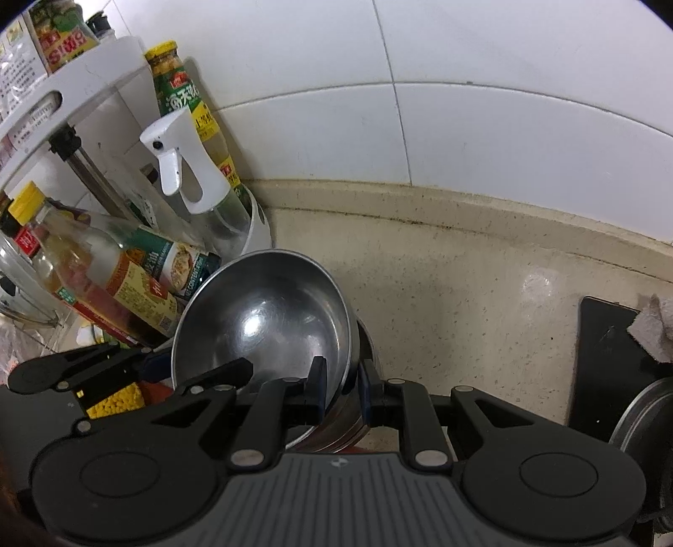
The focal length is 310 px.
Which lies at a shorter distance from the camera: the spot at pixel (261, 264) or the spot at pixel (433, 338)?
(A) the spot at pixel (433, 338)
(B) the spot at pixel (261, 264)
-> (B)
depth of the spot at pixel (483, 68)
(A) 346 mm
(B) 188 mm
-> (B)
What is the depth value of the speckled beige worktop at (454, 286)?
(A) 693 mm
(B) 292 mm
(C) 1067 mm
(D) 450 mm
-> (B)
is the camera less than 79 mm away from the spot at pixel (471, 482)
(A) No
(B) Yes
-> (B)
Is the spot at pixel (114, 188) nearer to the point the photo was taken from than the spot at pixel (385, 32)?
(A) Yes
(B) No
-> (B)
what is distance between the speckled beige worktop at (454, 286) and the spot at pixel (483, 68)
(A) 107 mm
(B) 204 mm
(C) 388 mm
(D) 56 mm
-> (B)
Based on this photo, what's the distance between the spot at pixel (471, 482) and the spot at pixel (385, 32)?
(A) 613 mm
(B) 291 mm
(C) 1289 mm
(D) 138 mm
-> (B)
